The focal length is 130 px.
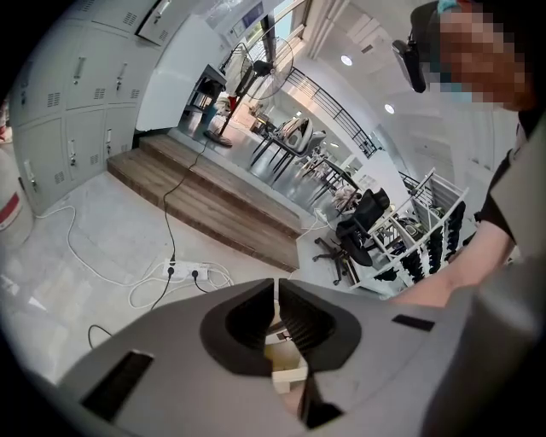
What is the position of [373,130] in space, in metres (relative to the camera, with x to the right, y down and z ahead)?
(4.777, -4.256, 4.713)

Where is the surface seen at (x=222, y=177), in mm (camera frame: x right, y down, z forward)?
(-482, -346, 1078)

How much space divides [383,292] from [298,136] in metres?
2.89

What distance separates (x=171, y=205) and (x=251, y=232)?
0.60 meters

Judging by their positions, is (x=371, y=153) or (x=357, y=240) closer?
(x=357, y=240)

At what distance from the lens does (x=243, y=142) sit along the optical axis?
6.734 ft

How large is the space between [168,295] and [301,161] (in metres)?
4.46

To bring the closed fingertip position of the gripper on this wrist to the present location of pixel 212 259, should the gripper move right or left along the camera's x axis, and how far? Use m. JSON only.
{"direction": "left", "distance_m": 0.408}

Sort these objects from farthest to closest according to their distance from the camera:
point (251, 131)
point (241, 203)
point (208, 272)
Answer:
1. point (251, 131)
2. point (241, 203)
3. point (208, 272)

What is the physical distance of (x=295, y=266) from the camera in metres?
1.03

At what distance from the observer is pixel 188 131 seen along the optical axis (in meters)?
1.10

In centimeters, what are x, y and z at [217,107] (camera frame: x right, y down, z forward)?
(-121.3, -228.8, 206.7)

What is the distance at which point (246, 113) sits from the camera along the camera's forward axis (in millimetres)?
3513

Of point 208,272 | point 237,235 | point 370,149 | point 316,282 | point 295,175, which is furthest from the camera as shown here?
point 370,149

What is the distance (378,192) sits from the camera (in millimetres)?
1308

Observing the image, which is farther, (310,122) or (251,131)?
(251,131)

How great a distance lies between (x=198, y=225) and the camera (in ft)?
2.57

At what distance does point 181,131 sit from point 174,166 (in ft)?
1.64

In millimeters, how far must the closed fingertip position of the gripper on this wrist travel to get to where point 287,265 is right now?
968

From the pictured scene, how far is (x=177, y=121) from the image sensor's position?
3.147 feet

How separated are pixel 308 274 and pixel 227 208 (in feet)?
3.26

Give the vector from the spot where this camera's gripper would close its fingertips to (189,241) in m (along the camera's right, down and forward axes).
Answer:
(-0.559, 0.104, 0.615)

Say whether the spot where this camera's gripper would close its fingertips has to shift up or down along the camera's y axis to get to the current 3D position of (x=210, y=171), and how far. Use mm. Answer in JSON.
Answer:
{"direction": "up", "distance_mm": 445}

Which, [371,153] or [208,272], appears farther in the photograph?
[371,153]

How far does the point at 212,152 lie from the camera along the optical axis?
1.13 m

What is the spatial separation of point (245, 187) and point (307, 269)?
3.421 ft

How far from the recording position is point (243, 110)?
345.2 centimetres
